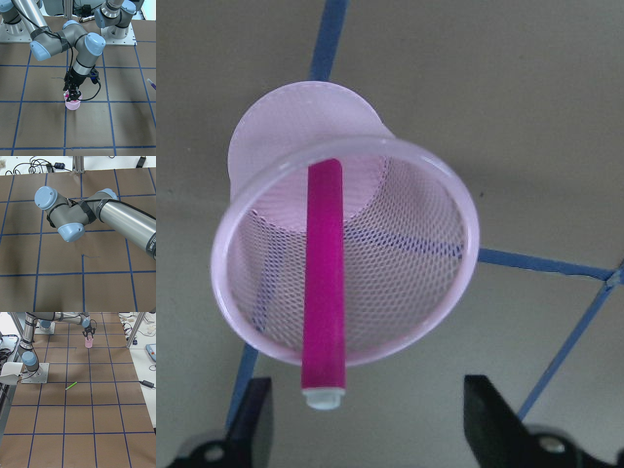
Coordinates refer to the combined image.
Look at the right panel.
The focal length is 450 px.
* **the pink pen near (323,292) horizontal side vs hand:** left
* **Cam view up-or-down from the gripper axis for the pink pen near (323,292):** up
